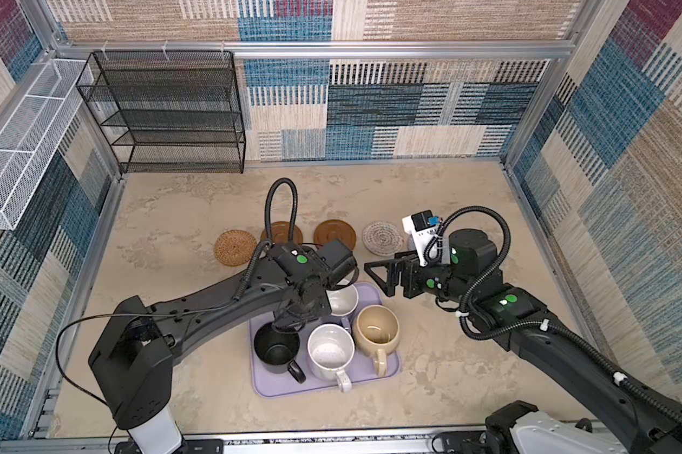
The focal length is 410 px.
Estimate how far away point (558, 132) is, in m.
1.039
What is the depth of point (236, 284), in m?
0.520
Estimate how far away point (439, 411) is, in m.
0.801
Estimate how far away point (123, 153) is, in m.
1.214
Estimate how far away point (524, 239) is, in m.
1.068
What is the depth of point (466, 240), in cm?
62.9
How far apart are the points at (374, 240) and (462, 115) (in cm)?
44.5
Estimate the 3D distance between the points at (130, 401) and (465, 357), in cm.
69.5
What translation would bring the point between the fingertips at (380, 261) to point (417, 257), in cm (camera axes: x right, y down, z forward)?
4.5, -2.0, -9.0
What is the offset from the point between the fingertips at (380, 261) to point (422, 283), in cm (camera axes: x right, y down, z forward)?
5.2, 2.3, -9.6
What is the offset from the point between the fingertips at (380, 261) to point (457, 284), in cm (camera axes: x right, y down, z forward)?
9.5, 1.5, -14.1
